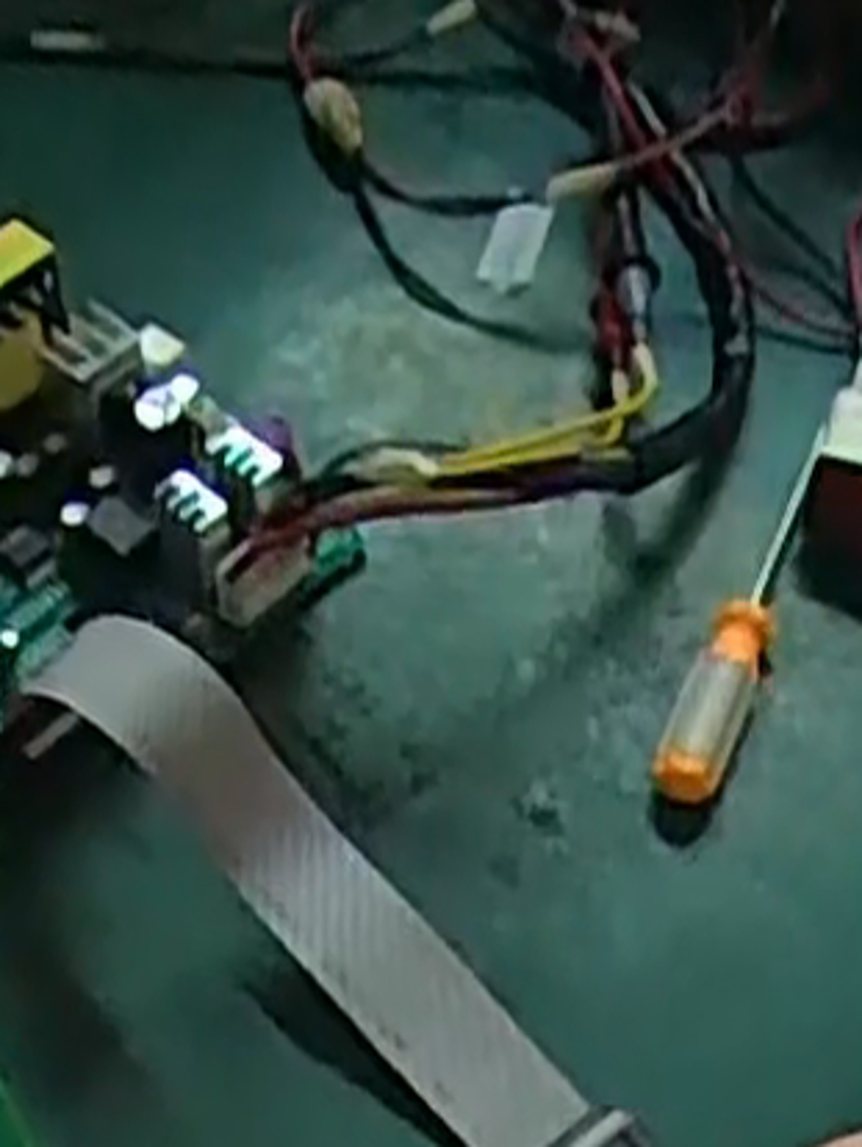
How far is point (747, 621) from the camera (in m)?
0.501
